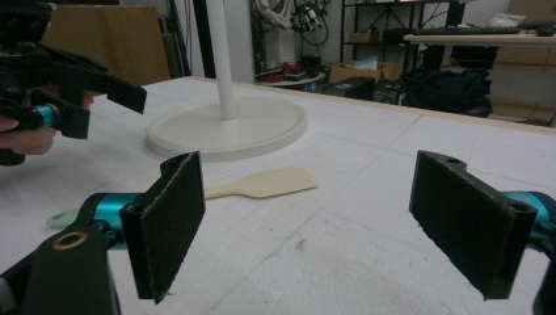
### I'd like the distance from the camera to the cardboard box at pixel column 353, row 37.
306.2 cm

